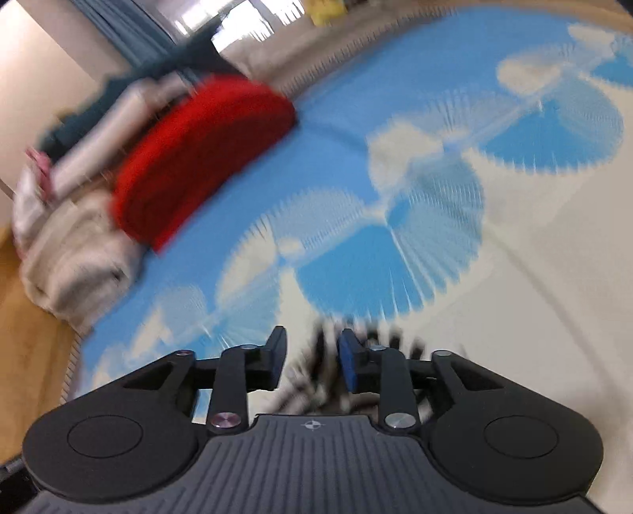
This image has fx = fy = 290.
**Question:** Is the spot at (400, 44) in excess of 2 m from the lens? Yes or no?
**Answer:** no

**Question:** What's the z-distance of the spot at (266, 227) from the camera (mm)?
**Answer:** 516 mm

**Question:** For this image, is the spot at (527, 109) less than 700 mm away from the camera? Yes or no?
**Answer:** yes

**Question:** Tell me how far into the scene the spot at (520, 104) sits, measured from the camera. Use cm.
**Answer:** 32.1 cm

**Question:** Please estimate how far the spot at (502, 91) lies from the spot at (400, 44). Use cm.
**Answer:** 58.4 cm

